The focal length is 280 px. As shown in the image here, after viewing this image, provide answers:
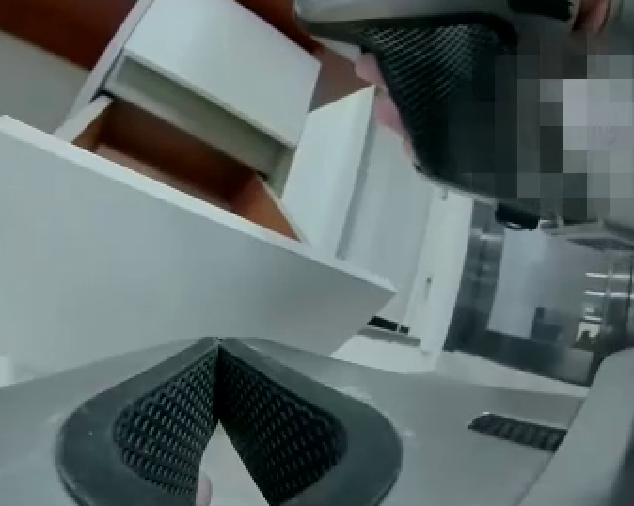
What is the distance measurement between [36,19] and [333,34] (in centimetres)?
48.6

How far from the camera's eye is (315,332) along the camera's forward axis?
15.6 cm

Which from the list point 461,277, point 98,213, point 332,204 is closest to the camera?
point 98,213

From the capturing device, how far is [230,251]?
0.328ft

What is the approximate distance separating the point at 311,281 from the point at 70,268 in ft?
0.320

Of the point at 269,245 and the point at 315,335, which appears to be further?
the point at 315,335

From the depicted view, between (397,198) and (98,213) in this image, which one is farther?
(397,198)

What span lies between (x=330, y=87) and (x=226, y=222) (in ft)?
1.266

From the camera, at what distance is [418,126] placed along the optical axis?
0.382ft

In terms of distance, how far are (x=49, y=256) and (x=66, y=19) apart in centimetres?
44.1

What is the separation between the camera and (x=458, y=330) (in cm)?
169.3

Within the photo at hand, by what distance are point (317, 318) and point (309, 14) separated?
0.141 metres

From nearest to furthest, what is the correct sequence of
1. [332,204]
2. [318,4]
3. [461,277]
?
[318,4], [332,204], [461,277]

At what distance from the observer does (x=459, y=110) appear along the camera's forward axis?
112mm

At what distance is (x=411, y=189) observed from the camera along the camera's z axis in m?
1.964

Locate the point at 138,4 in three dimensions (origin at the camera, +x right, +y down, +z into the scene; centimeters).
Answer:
(-14.9, -23.2, 16.4)

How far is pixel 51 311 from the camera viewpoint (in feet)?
0.260

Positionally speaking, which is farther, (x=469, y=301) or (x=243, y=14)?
(x=469, y=301)

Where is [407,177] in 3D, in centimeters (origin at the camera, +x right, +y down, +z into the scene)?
(62.6, -48.7, 196.6)

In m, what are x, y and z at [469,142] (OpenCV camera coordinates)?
(0.066, -0.043, 0.116)

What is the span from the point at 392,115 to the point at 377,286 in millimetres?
85

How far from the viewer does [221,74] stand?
0.722ft

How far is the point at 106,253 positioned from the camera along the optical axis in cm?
7.7
